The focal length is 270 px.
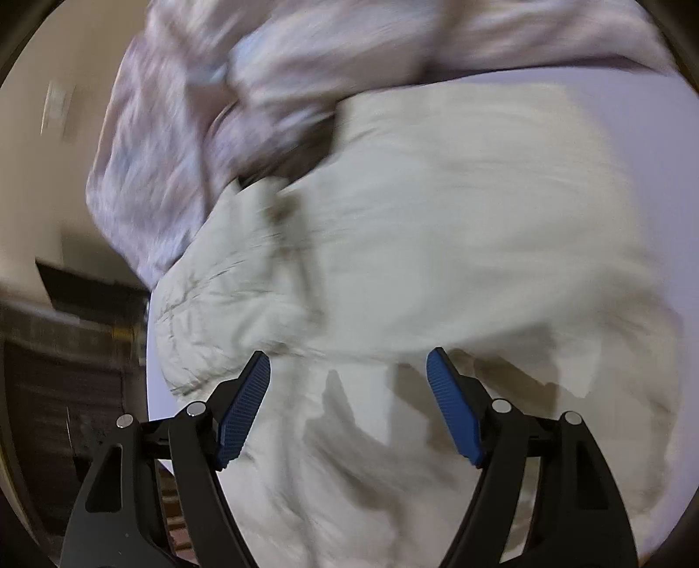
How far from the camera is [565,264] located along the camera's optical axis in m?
0.113

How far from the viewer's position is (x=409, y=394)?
14.8 cm

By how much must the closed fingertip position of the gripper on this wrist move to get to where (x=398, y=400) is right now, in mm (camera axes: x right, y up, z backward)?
(29, -34, -21)

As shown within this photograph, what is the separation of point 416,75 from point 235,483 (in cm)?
46.6

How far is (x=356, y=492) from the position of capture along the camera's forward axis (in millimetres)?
143

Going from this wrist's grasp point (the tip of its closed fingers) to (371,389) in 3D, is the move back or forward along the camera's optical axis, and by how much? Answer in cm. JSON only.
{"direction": "forward", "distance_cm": 3.1}

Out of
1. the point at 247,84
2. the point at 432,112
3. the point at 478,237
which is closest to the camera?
the point at 478,237

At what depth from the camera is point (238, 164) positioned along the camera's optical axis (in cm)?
33.9

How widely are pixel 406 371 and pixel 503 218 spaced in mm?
112

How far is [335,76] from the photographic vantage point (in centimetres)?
23.1

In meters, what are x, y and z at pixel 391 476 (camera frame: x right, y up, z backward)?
(0.028, -0.125, -0.139)

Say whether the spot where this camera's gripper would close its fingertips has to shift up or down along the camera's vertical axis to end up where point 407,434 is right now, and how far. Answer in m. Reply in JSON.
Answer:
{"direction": "down", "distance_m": 0.054}

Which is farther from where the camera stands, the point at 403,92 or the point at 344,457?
the point at 403,92

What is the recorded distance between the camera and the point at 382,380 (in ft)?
0.522

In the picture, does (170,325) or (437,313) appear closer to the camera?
(437,313)

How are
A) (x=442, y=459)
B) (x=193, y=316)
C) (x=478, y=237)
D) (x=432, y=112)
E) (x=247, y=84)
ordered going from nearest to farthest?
(x=442, y=459) < (x=478, y=237) < (x=432, y=112) < (x=247, y=84) < (x=193, y=316)

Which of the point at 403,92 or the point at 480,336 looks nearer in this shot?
the point at 480,336

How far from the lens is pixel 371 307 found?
18.2cm

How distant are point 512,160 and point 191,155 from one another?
404 millimetres

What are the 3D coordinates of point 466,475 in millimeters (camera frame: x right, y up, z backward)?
(69, -112, -116)

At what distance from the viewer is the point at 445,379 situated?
99 millimetres

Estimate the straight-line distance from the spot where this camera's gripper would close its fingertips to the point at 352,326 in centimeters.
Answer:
5.6

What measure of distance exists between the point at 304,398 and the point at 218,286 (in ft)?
0.639

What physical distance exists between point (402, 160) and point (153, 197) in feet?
1.411

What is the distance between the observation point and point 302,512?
0.487ft

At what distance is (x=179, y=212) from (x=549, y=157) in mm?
518

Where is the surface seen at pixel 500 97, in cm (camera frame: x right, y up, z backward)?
(13.1, 16.0, -16.4)
